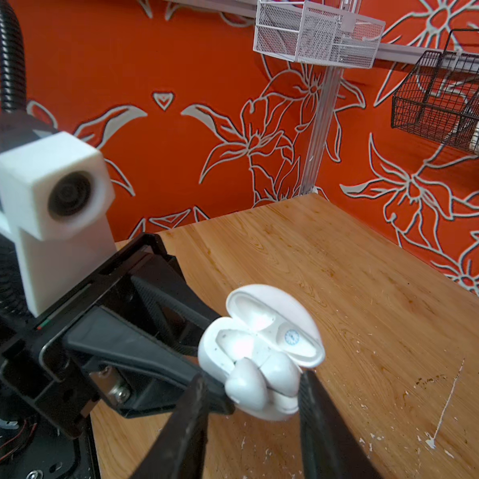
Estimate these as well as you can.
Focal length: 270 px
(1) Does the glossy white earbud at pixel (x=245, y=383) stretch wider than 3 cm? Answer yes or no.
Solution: no
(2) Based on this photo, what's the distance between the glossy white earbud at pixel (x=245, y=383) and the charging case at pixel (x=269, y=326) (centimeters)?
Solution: 2.5 cm
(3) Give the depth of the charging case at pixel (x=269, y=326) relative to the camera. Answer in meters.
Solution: 0.119 m
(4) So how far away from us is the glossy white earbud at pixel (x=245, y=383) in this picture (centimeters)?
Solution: 10.1 cm
